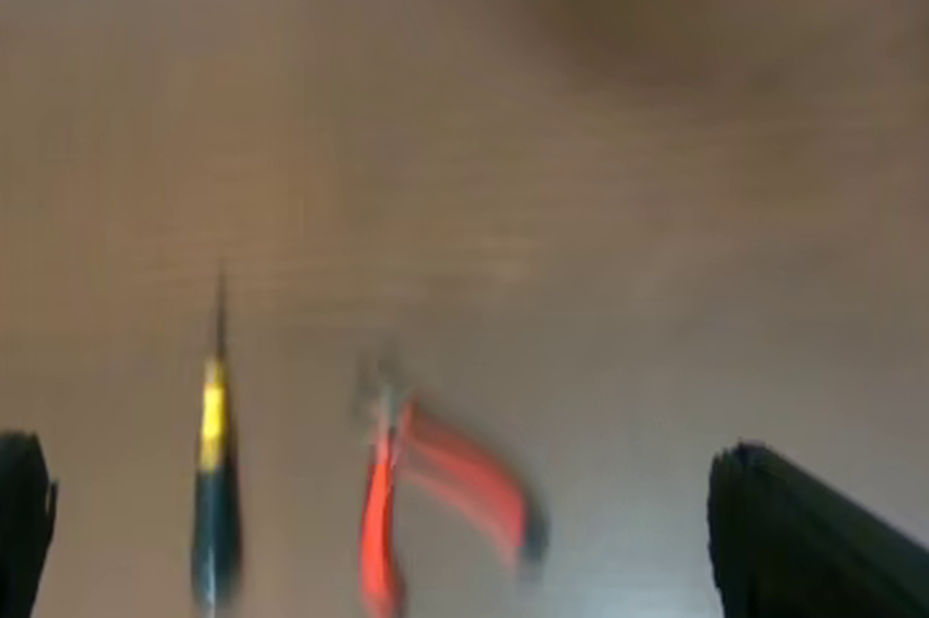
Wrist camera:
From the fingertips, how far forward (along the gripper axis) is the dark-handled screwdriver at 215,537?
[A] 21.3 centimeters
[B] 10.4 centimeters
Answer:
A
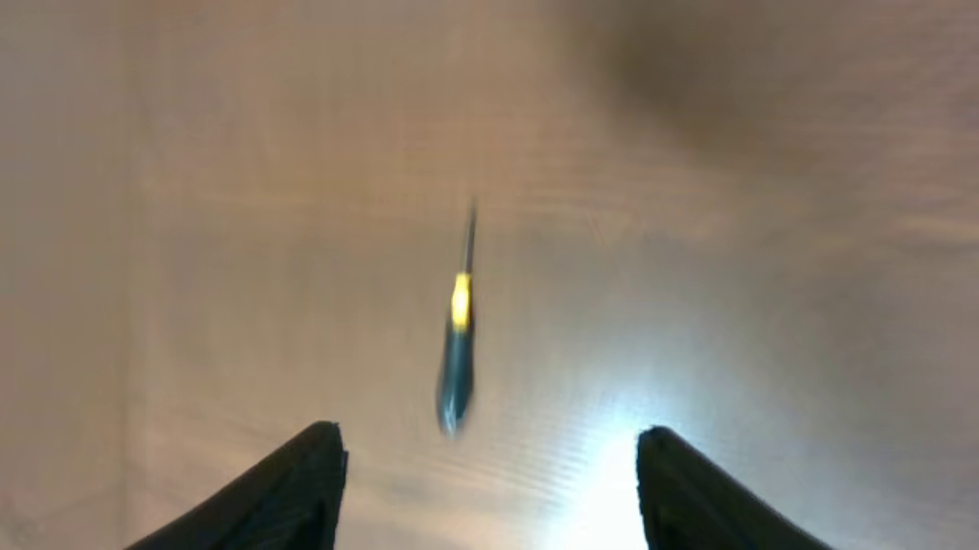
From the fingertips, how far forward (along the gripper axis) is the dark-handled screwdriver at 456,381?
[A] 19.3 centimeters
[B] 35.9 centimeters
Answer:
A
